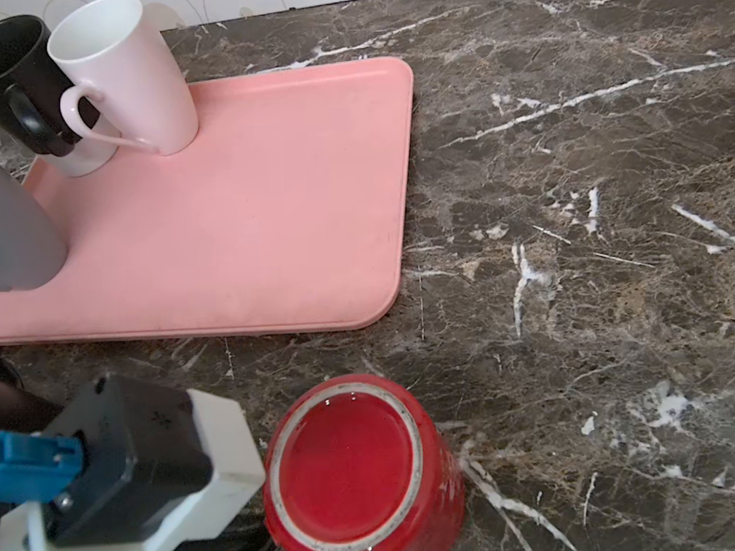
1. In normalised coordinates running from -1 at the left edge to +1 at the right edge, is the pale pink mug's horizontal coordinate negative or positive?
negative
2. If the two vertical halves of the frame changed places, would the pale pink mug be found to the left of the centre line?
no
